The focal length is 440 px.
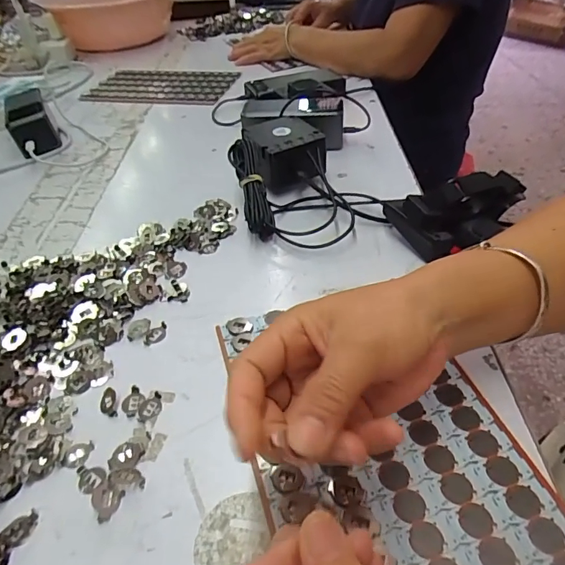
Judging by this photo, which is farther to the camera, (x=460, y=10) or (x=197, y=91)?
(x=197, y=91)

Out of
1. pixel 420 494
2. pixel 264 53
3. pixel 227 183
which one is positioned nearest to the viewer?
pixel 420 494

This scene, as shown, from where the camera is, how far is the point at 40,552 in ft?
0.796

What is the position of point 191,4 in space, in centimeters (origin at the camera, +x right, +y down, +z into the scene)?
(-25.0, -76.1, 120.9)

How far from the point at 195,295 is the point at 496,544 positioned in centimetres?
27.5

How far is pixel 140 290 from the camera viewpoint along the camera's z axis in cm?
38.4

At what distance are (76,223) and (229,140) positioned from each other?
26.0 centimetres

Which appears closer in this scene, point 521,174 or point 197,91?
point 197,91

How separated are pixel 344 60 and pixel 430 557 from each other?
0.740 meters

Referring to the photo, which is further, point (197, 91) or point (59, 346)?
point (197, 91)

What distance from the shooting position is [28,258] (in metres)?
0.444

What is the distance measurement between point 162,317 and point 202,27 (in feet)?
3.318

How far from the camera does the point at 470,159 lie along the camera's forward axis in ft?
3.722

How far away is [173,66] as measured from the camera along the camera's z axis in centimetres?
88.9

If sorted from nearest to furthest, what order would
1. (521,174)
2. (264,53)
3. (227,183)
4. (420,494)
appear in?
(420,494)
(227,183)
(264,53)
(521,174)

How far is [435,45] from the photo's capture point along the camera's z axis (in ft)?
2.302

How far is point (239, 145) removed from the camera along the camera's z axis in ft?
1.495

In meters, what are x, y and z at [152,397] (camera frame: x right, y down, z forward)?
(-0.092, 0.082, 0.312)

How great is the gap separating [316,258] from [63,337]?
0.736 ft

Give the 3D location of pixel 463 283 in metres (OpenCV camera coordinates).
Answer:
(0.101, 0.001, 0.246)

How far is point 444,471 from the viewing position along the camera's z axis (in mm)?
259

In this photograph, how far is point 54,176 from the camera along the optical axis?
56.9 cm

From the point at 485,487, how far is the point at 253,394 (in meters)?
0.154
